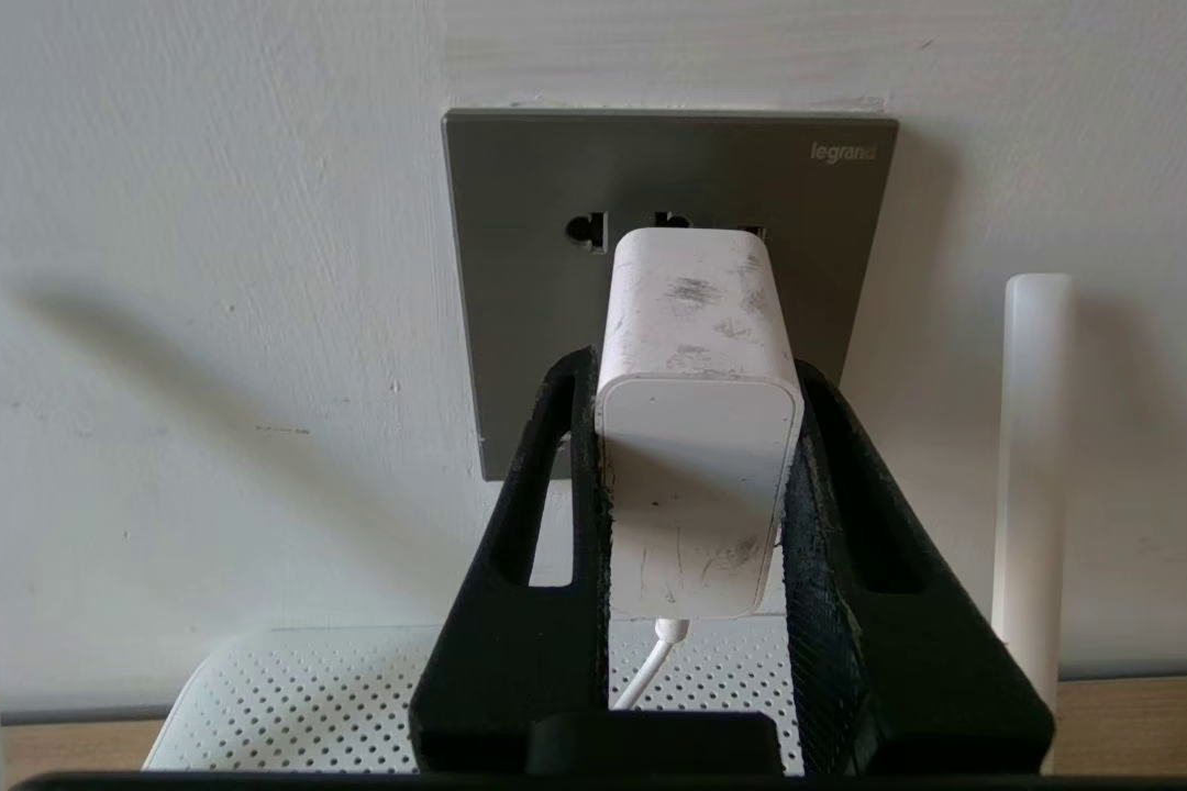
Report the longest visible dimension of the white adapter.
7.1 cm
Can the hand, opened 4 cm, get around the white adapter? Write 1 for yes and 0 for no.
1
Estimate the real-world distance between the white router and the white adapter.
15.3 cm
How much distance separates the camera from the white router?
19.3 cm
How far is the dark grey wall socket from me, looking through this camera?
15.1 cm
